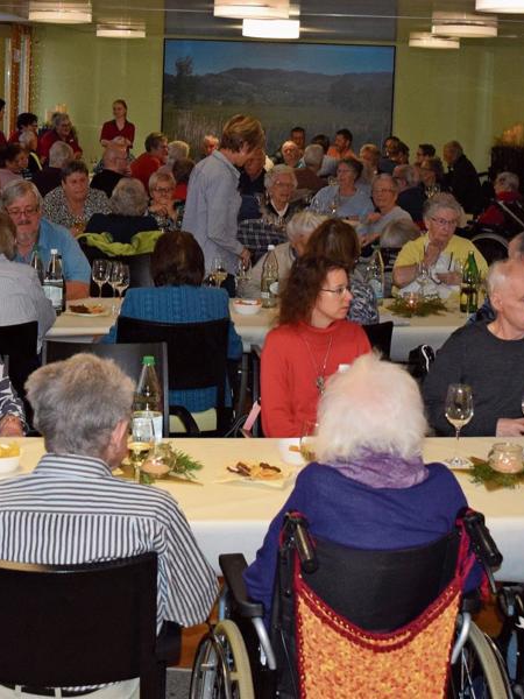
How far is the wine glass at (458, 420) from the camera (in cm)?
391.8
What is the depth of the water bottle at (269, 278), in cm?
741.4
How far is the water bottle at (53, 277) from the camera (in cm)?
709.4
